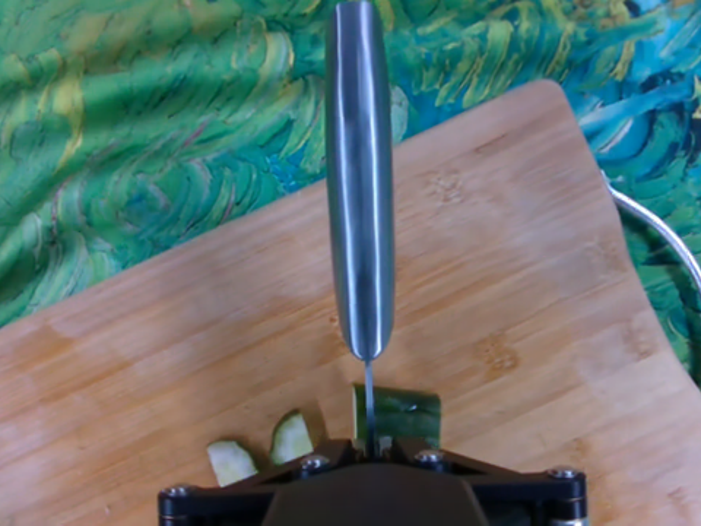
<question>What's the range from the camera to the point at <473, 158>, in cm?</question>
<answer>30.6 centimeters</answer>
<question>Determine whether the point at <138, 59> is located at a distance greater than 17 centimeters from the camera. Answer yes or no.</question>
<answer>yes</answer>
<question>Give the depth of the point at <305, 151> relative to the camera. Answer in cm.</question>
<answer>32.3 centimeters</answer>
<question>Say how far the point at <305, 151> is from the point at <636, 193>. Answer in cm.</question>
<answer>16.2 centimeters</answer>
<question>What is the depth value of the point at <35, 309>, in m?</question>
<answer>0.329 meters</answer>
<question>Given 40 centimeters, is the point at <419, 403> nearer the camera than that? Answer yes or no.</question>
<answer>yes</answer>
